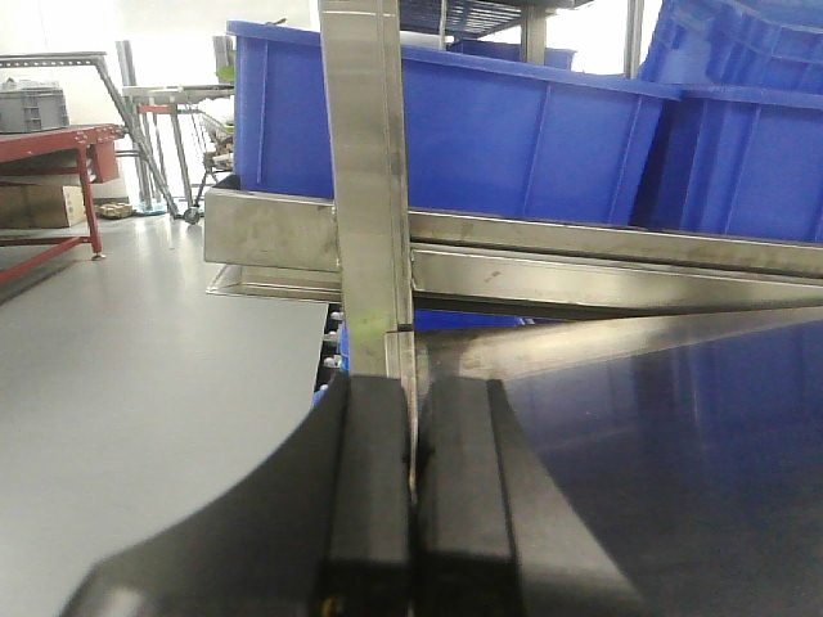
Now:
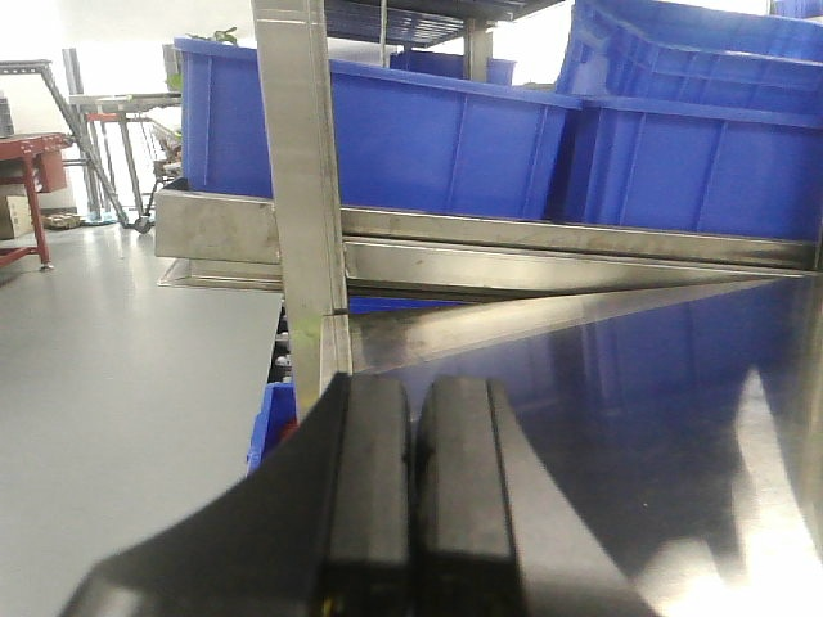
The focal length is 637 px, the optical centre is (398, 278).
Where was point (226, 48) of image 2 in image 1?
[286, 31]
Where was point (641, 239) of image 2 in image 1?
[750, 251]
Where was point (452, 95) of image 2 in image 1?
[532, 84]
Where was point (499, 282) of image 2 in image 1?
[586, 298]
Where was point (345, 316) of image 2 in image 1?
[410, 334]
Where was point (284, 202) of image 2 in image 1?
[346, 203]
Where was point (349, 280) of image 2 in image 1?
[416, 293]
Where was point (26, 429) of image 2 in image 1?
[73, 424]
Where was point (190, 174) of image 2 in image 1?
[243, 171]
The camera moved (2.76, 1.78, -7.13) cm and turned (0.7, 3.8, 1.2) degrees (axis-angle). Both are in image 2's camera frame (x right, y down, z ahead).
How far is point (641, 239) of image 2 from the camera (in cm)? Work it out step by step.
In image 1: (750, 251)
Lens distortion: small
With the camera's turn undone = (750, 251) rotated by (-0.7, -3.8, -1.2) degrees = (696, 253)
Parallax in x = 696 − 641 = 55 px
Pixels from centre = 696 − 398 = 298 px
Depth = (focal length × move right − pixels from centre × move ahead) / parallax = (637 × 2.76 − 298 × (-7.13)) / 55 = (1758.12 − (-2124.74)) / 55 = 3882.86 / 55 = 70.6 cm
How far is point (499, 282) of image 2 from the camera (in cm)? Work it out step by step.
In image 1: (586, 298)
Lens distortion: small
With the camera's turn undone = (586, 298) rotated by (-0.7, -3.8, -1.2) degrees = (541, 302)
Parallax in x = 541 − 499 = 42 px
Pixels from centre = 541 − 398 = 143 px
Depth = (focal length × move right − pixels from centre × move ahead) / parallax = (637 × 2.76 − 143 × (-7.13)) / 42 = (1758.12 − (-1019.59)) / 42 = 2777.71 / 42 = 66.1 cm
